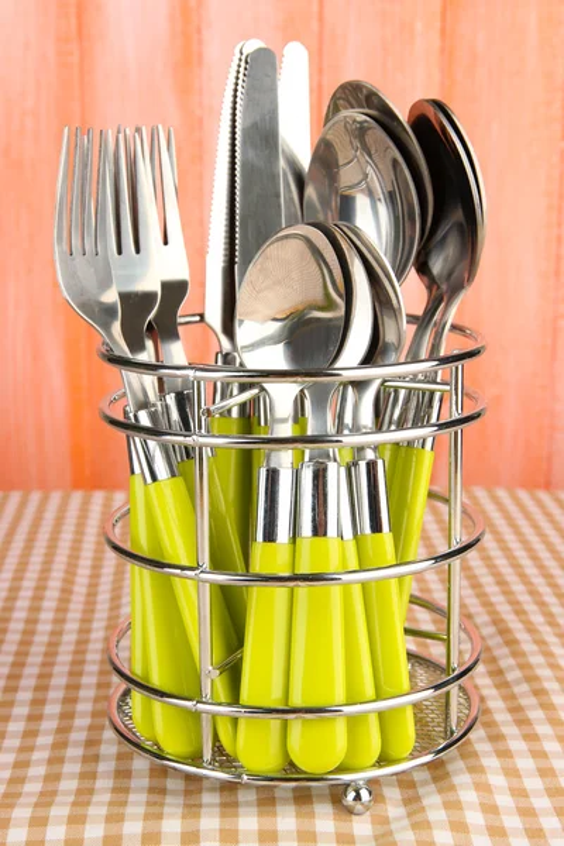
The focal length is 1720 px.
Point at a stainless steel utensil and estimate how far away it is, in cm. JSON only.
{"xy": [334, 553], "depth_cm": 50.1}
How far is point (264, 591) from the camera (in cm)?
50.8
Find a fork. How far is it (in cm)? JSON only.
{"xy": [164, 482], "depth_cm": 52.6}
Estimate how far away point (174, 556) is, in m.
0.528
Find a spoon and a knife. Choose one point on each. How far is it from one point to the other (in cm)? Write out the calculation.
Spoon: at (282, 343), depth ≈ 50.8 cm
Knife: at (226, 298), depth ≈ 56.6 cm
Offset across the image ≈ 2.6 cm
Depth offset = 56.6 - 50.8 = 5.8 cm
Total distance = √(offset across the image² + depth offset²) = √(2.6² + 5.8²) = 6.4 cm
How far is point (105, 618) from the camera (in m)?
0.698
